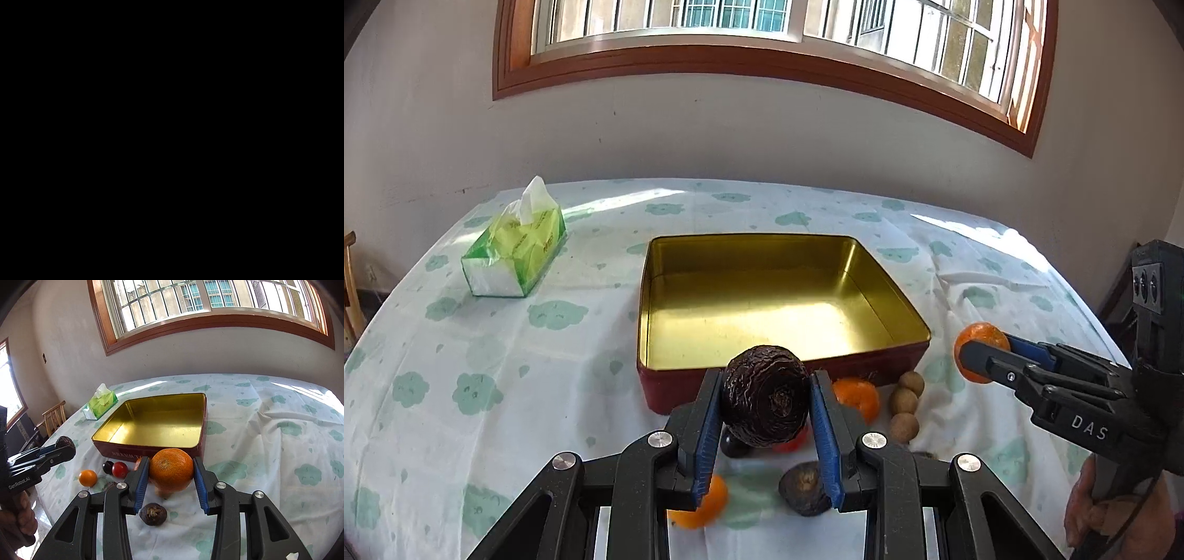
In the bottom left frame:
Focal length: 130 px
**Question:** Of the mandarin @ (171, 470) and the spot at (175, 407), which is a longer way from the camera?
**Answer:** The spot at (175, 407)

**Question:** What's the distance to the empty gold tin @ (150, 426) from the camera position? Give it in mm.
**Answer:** 327 millimeters

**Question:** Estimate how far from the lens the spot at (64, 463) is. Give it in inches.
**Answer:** 11.1 inches

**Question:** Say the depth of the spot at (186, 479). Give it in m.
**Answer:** 0.103 meters

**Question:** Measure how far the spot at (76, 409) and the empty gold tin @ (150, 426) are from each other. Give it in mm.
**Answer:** 1997 millimeters

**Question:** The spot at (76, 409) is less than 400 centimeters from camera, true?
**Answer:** Yes

